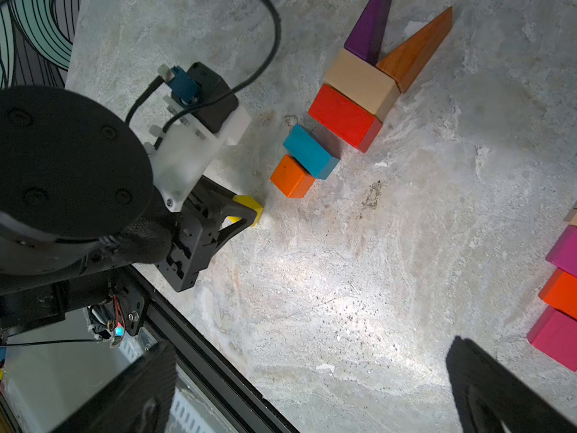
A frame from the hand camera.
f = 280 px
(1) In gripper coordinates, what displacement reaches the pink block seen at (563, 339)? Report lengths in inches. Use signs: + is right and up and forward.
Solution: (7.0, -2.8, 3.1)
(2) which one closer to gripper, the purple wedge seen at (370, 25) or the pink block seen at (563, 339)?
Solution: pink block
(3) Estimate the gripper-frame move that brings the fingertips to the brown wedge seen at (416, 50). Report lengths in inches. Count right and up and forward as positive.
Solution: (3.4, 3.9, 7.7)
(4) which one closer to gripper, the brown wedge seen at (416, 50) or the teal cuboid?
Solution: teal cuboid
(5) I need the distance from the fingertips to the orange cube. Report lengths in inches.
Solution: 7.9
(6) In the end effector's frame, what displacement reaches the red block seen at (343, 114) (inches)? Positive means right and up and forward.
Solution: (1.2, 2.1, 7.8)
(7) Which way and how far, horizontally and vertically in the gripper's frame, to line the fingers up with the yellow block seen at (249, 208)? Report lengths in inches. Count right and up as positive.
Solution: (-2.5, -1.4)
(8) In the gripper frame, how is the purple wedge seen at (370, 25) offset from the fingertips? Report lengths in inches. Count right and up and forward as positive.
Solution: (2.0, 4.7, 8.8)
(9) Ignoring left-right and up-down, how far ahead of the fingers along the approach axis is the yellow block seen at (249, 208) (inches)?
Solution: 8.0
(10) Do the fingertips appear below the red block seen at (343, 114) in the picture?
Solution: yes
